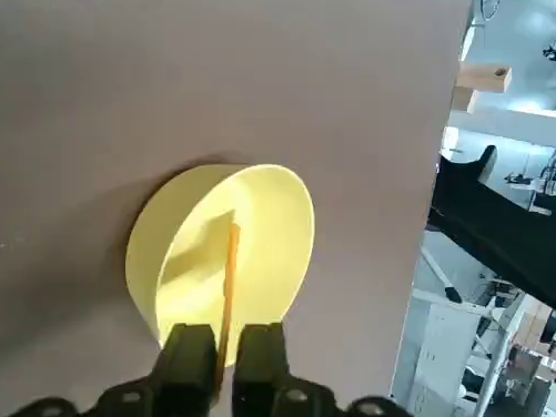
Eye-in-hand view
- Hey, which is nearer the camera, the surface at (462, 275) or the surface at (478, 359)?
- The surface at (478, 359)
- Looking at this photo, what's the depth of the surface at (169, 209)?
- 20.1 cm
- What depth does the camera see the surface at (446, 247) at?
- 295.0 cm
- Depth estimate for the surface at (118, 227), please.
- 21.2 cm
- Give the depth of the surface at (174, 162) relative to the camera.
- 22.7 cm
